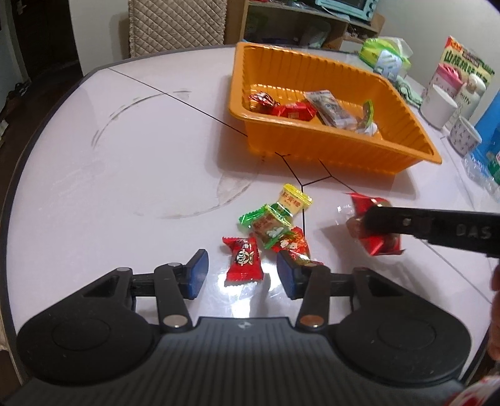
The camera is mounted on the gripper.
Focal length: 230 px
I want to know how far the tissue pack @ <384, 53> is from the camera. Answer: 40.7 centimetres
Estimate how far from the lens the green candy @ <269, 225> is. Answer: 19.4 centimetres
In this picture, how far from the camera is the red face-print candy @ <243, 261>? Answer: 17.4 centimetres
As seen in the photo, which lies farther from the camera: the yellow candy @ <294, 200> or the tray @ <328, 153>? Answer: the tray
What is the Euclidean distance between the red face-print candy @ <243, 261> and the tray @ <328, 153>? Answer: 16.0 centimetres
